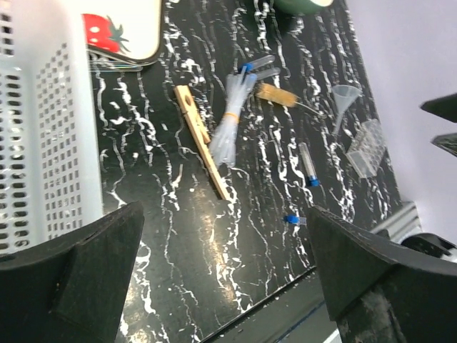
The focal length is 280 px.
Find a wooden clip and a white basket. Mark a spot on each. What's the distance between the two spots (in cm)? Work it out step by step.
Wooden clip: at (188, 106), depth ≈ 39.8 cm
White basket: at (50, 173), depth ≈ 27.1 cm
Difference in the image plane ≈ 15.1 cm
Depth difference = 39.8 − 27.1 = 12.7 cm
Distance = √(difference in the image plane² + depth difference²) = √(15.1² + 12.7²) = 19.7 cm
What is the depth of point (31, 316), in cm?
6.5
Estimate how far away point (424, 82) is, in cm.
73.2
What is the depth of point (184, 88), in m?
0.399
